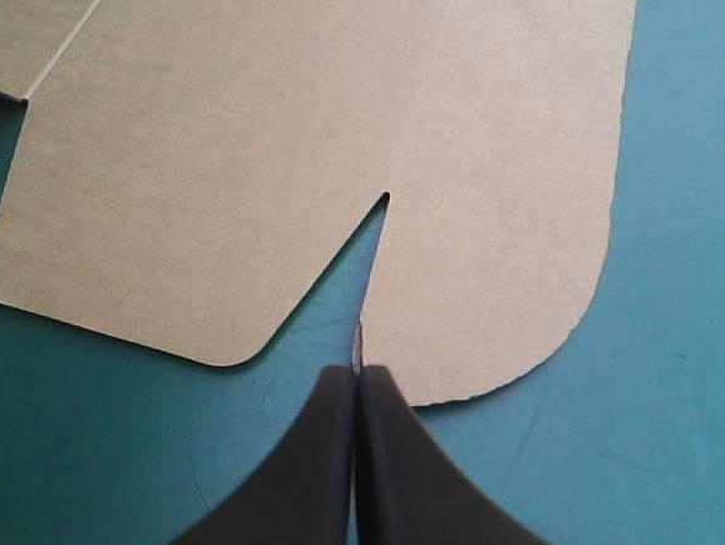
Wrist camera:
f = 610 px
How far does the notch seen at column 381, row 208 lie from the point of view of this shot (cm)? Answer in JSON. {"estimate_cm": 27.0}
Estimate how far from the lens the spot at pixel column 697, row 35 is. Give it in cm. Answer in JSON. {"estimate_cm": 33.6}
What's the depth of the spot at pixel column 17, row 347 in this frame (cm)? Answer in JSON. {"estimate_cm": 23.4}
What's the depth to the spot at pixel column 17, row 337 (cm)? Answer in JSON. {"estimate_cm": 23.6}
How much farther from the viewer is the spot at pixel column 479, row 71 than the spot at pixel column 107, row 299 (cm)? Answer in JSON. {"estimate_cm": 7.0}
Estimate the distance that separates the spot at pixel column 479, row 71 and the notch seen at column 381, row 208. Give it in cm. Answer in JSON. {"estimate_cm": 10.1}
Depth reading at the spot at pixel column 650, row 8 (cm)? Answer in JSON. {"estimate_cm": 34.3}
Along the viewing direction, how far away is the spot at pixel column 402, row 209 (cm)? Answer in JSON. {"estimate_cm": 27.1}
